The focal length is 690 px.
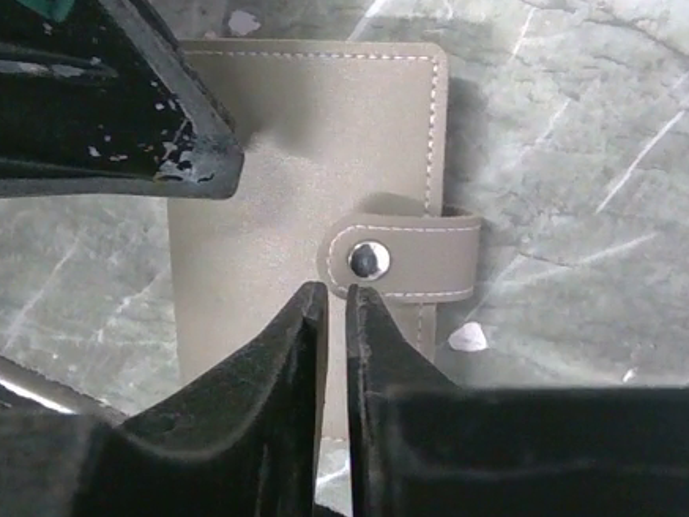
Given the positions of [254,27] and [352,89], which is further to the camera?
[254,27]

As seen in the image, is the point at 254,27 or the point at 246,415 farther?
the point at 254,27

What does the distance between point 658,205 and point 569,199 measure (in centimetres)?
2.1

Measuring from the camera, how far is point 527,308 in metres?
0.185

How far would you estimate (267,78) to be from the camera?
165 millimetres

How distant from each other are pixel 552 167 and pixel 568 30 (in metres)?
0.034

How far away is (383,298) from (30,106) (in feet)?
0.294

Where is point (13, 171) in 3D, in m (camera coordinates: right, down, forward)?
(-0.061, -0.016, 0.128)

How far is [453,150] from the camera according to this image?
0.583 feet

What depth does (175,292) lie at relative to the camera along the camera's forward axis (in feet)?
0.626

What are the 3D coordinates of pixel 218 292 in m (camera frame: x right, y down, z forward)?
(-0.034, 0.009, 0.187)

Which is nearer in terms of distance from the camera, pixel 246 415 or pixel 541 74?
pixel 246 415

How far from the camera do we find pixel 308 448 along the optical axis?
0.120 metres

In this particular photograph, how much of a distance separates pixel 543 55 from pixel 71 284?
16.0 cm

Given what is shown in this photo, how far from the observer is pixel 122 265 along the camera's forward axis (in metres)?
0.216

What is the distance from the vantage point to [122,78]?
0.420 feet

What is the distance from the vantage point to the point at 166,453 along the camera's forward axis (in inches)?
1.72

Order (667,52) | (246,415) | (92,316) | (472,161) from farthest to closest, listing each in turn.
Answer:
(92,316) > (472,161) > (667,52) > (246,415)

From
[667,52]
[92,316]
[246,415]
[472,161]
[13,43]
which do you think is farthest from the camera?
[92,316]

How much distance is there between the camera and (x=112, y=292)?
0.722ft

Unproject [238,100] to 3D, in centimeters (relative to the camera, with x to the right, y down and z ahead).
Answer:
(-2.6, -3.9, 16.8)

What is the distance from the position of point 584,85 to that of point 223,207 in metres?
0.096

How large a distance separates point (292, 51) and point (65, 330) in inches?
5.01
